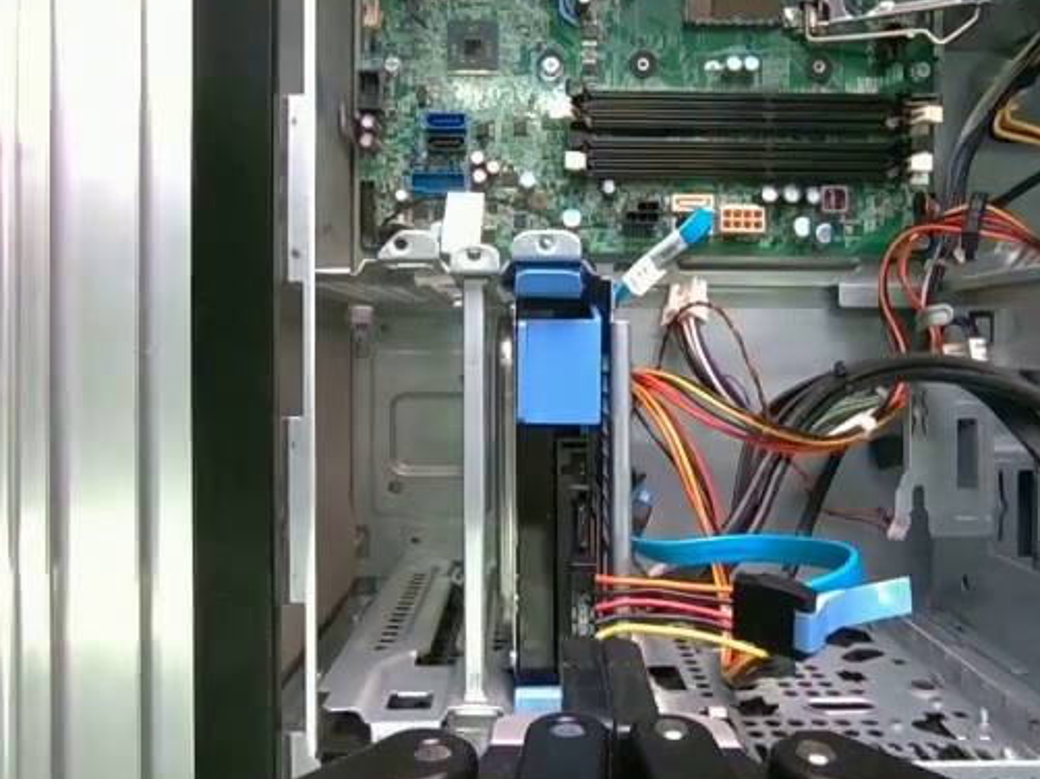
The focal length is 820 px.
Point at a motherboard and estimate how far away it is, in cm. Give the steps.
Pixel: (591, 52)
Edge pixels: (359, 51), (935, 51)
Apparent size = 935 - 359 = 576 px
Physical size ≈ 24.3 cm
Depth = focal length · physical size / apparent size = 820 · 24.3 / 576 = 34.6 cm
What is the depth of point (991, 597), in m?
0.305
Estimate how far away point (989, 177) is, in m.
0.357
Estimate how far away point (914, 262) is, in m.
0.345
